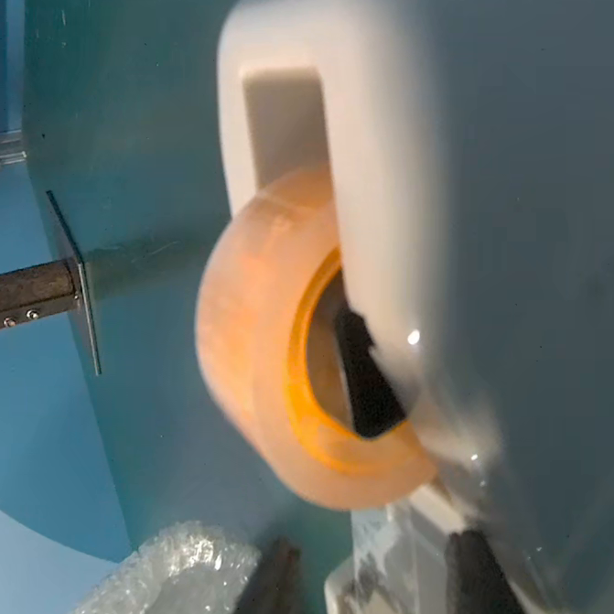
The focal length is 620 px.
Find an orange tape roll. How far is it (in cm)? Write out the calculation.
Location: (265, 345)
Edge pixels: (243, 208), (349, 508)
Size in the image = √((349 - 243)² + (508 - 208)²) = 318 px
True size ≈ 4.2 cm
Depth = focal length · true size / size in the image = 620 · 4.2 / 318 = 8.2 cm
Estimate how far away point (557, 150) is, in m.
0.070
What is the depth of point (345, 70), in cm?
6.6
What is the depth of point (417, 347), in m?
0.069
